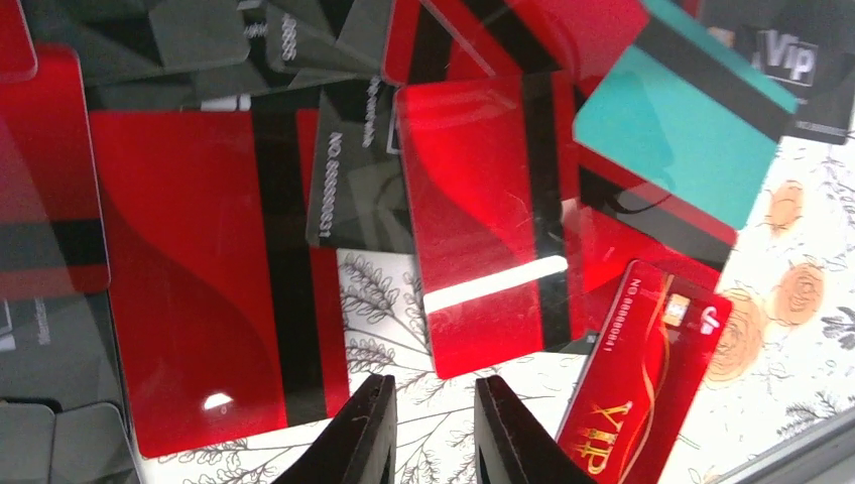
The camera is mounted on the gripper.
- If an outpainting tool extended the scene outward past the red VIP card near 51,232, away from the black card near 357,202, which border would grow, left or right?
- Left.
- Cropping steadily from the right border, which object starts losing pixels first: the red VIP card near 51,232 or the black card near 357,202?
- The black card.
